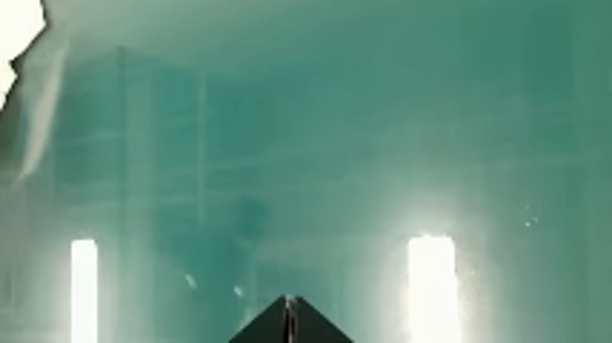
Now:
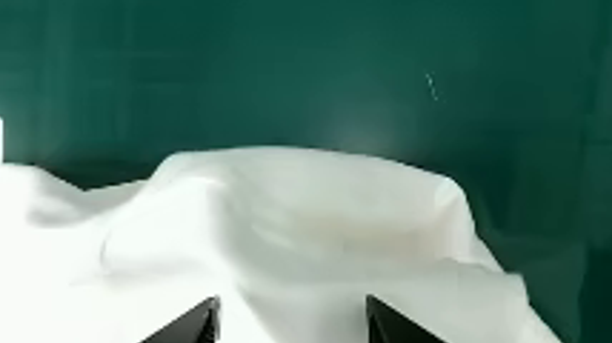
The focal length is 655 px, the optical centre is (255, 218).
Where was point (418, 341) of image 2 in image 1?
on the gripper
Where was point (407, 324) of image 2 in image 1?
on the gripper
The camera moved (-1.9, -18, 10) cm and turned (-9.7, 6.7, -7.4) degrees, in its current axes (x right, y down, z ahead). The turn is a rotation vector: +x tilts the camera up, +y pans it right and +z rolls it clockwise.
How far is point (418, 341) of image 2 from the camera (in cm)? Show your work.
In image 1: it moves with the camera, so can't triangulate
Depth by eye ≈ 14.2 cm
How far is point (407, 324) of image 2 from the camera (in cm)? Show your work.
In image 1: it moves with the camera, so can't triangulate
Depth by eye ≈ 15.2 cm
